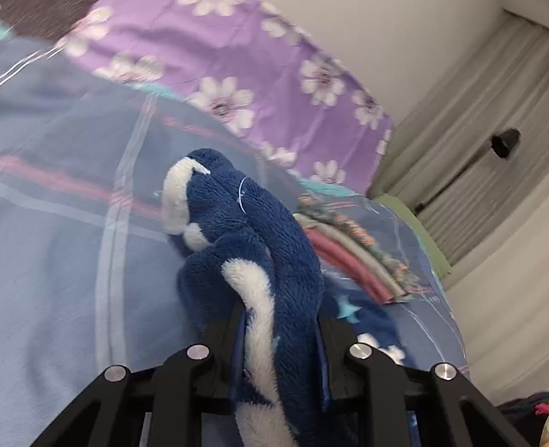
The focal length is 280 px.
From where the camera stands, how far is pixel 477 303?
3.456 feet

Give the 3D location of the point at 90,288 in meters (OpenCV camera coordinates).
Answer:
(-0.157, 0.054, 0.199)

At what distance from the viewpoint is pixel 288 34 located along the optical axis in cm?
94.0

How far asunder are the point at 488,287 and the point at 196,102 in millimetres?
1461

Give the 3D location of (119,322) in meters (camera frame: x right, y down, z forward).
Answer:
(-0.128, 0.080, 0.197)

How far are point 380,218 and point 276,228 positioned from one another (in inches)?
37.73

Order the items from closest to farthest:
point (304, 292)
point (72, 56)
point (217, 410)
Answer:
point (217, 410) < point (304, 292) < point (72, 56)

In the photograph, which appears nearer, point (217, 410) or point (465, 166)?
point (217, 410)

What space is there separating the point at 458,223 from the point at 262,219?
4.782 feet

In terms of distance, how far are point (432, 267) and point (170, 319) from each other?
1.15 m

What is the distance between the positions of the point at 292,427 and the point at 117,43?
963mm

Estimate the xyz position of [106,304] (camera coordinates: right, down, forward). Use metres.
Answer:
(-0.141, 0.067, 0.200)

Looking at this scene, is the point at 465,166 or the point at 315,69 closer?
the point at 315,69

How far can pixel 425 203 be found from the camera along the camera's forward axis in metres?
1.41

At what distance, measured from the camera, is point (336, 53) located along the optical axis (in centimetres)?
112.4

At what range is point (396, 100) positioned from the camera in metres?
1.45

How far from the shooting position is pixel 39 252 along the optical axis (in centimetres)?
18.4

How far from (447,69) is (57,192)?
199.9 cm

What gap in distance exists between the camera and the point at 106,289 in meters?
0.21

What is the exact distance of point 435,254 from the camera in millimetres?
1147

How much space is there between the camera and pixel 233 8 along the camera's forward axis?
79.8 centimetres

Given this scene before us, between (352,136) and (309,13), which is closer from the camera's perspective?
(309,13)

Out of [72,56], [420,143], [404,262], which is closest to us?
[72,56]
